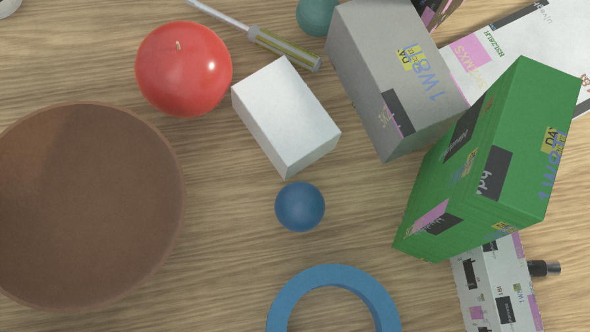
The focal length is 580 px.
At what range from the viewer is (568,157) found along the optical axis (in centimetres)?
54.0

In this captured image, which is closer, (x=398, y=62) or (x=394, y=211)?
(x=398, y=62)

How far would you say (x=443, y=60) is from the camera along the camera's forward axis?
47.3 centimetres

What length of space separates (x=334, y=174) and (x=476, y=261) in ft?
0.468

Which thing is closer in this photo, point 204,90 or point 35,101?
point 204,90

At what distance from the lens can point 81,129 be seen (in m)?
0.476

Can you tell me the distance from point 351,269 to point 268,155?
0.122m

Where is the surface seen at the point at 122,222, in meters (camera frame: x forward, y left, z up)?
(0.488, 0.146, -0.048)

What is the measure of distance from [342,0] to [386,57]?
0.128 meters

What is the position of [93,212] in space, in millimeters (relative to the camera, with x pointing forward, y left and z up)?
(488, 170, -39)

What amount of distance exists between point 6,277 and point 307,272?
0.745 feet

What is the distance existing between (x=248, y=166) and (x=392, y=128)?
13.3 cm

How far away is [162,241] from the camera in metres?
0.463

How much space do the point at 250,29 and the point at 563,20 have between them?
30.6 centimetres

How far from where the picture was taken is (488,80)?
0.540 meters

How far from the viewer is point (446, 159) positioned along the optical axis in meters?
0.428

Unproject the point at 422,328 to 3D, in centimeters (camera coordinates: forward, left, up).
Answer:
(48.5, -10.7, -13.6)

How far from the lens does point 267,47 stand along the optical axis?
53.7 cm

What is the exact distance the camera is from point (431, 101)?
1.515 feet

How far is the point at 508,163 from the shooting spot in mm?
319
